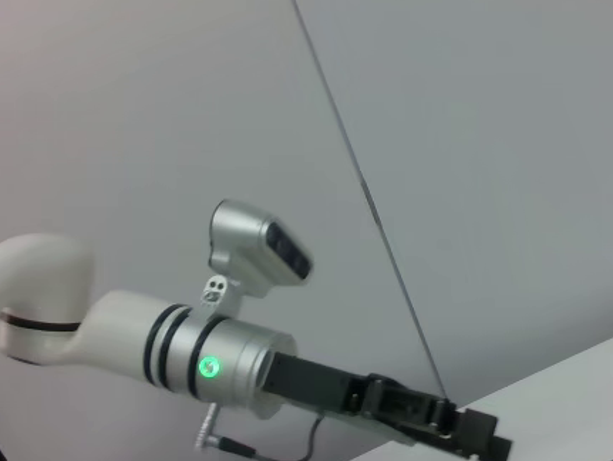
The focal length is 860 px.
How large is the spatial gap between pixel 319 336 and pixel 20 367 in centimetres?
27.5

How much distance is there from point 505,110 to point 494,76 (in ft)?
0.112

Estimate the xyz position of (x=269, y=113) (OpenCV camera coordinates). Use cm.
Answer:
(-3.3, -10.7, 79.5)

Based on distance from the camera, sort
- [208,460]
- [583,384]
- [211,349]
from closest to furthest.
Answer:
[211,349]
[583,384]
[208,460]

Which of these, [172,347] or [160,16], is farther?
[160,16]

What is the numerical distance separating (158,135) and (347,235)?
7.75 inches

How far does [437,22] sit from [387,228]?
197 mm

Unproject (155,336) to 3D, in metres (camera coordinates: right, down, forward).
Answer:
(-0.093, 0.066, 0.539)

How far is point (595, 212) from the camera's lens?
842 mm

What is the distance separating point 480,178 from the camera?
0.828 metres

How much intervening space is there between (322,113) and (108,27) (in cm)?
19.7

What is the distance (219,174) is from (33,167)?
0.522ft

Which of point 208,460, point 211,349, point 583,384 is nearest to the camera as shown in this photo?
point 211,349

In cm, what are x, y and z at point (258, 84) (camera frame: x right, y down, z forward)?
(-4.3, -13.1, 78.8)

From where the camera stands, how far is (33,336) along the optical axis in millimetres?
554

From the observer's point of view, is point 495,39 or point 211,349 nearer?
point 211,349

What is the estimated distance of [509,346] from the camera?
86.3cm

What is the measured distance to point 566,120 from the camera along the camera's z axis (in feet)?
2.696

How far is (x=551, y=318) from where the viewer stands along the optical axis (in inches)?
33.87

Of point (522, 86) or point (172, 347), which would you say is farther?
point (522, 86)

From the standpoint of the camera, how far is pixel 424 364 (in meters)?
0.861

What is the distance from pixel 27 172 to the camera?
0.777 m

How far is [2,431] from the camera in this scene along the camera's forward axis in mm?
816
